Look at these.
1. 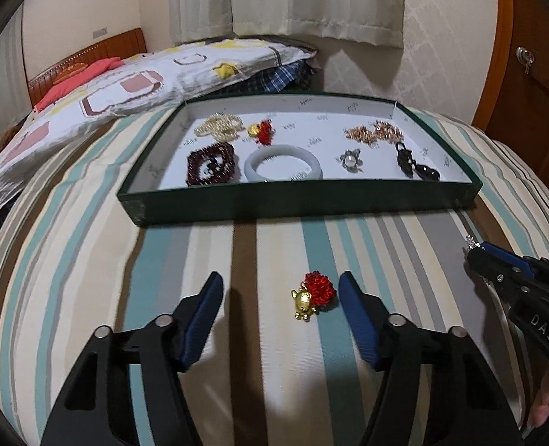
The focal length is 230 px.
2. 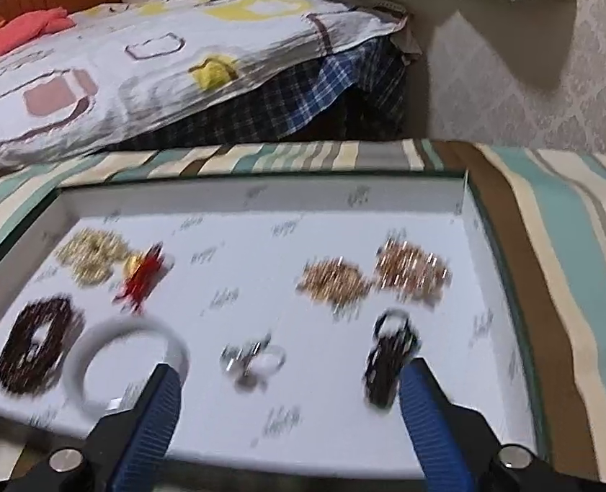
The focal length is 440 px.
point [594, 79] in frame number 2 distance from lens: 0.61 metres.
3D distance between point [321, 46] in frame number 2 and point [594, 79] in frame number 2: 0.51 metres.
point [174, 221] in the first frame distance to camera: 0.16 metres.
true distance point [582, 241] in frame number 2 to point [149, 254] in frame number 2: 0.30 metres.
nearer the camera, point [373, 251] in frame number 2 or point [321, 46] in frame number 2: Point [373, 251] in frame number 2.
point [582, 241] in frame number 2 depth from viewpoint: 0.26 metres.
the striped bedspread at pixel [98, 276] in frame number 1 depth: 0.13 metres.
